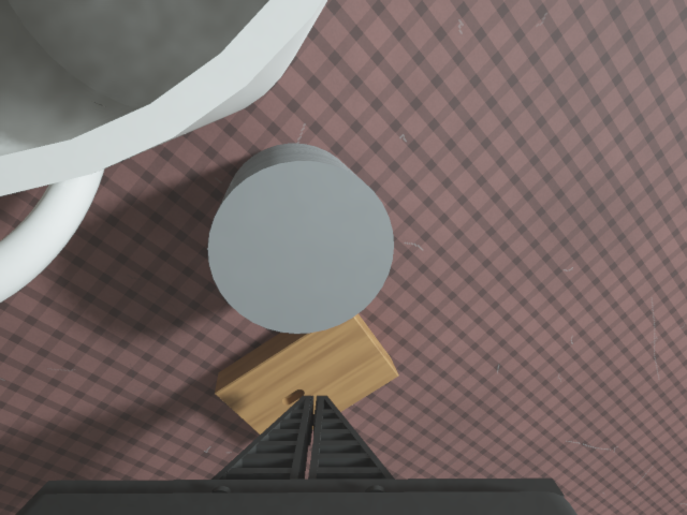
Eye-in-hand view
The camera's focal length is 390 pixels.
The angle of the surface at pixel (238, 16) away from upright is 90 degrees.
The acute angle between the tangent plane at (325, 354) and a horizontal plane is 0 degrees.
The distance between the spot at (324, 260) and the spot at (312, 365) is 6 centimetres.
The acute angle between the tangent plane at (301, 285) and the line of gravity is 90 degrees.
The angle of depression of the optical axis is 65 degrees.
